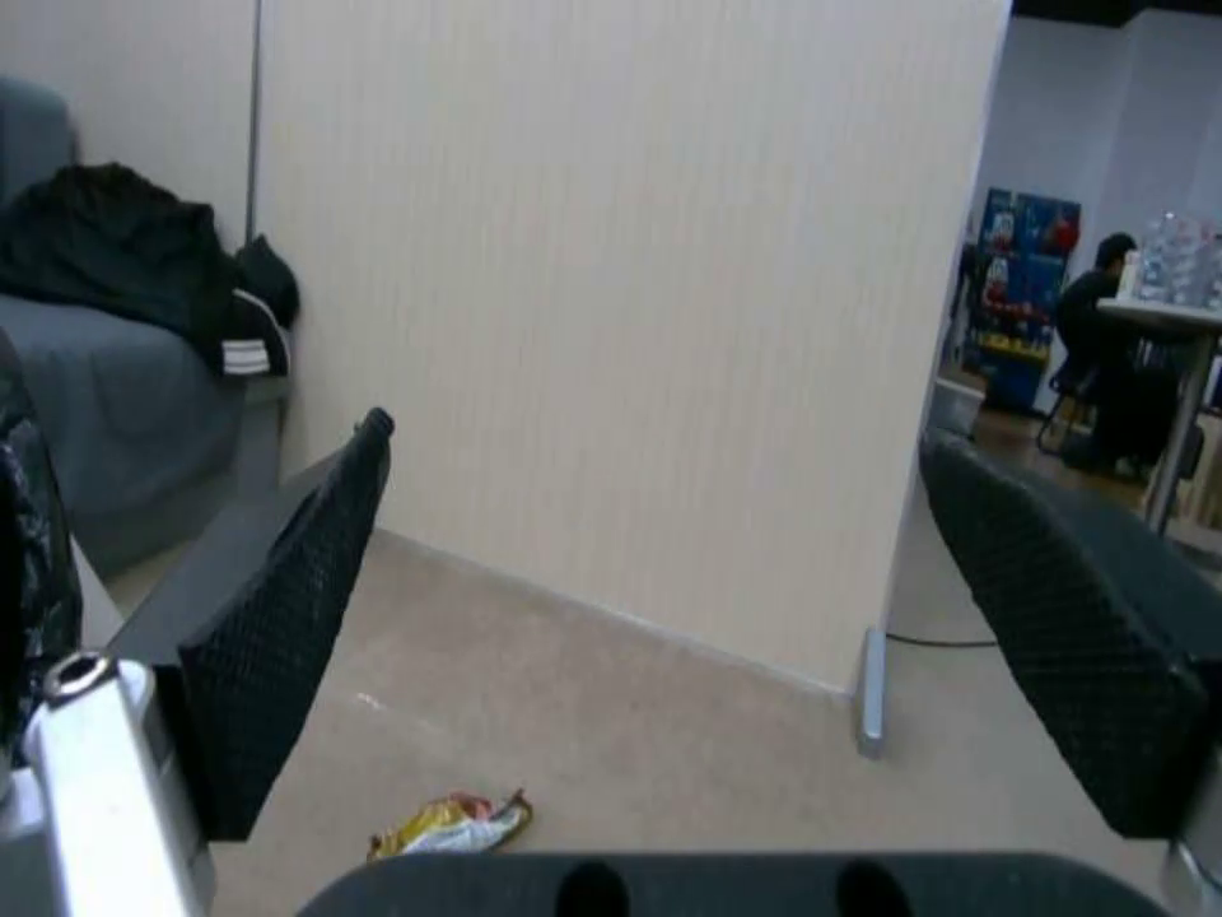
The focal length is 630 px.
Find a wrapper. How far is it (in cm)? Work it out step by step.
Pixel: (448, 825)
Edges: (393, 829), (533, 817)
Size in pixels = sqrt((533 - 393)^2 + (829 - 817)^2) = 141 px
True size: about 15.5 cm
Distance from the camera = focal length * true size / size in pixels = 630 * 15.5 / 141 = 69.3 cm
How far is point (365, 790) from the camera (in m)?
0.72
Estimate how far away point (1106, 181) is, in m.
5.78
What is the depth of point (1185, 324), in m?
2.50
